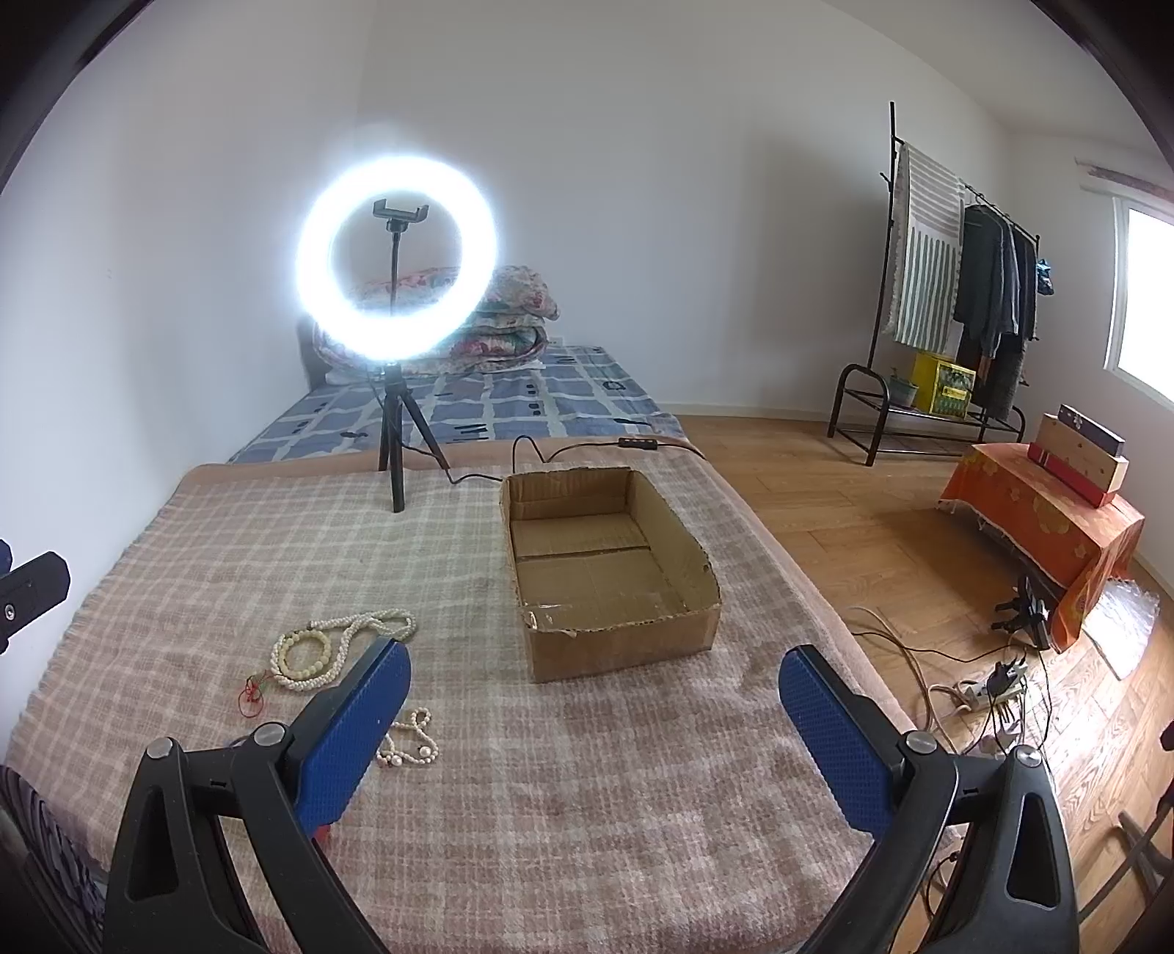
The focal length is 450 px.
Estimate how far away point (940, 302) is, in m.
1.444
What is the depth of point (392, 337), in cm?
52.2
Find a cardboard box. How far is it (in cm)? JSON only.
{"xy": [617, 588], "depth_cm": 45.8}
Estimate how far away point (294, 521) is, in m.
0.536
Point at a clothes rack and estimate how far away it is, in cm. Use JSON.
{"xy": [878, 428], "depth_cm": 158.2}
